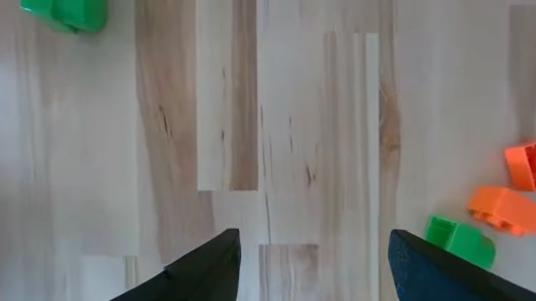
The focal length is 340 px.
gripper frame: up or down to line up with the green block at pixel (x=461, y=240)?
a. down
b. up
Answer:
a.
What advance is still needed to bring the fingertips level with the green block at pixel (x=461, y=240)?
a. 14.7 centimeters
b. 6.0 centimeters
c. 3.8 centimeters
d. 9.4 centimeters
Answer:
d.
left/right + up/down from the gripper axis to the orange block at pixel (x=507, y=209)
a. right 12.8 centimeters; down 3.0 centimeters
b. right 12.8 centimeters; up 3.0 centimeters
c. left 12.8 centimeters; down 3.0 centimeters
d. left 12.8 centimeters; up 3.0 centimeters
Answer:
a.
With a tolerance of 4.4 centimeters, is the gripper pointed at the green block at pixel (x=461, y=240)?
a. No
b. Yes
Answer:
a.
